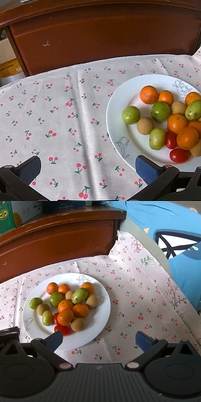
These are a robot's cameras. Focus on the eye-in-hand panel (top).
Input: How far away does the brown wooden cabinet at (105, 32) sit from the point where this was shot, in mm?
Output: That's 298mm.
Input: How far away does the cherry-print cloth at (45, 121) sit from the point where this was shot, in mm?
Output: That's 257mm.
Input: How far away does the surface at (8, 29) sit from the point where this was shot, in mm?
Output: That's 248mm.
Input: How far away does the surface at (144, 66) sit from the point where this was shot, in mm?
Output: That's 337mm.
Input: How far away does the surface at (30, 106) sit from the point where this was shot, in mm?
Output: That's 279mm.
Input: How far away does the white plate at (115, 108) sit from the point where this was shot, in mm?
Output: That's 250mm.
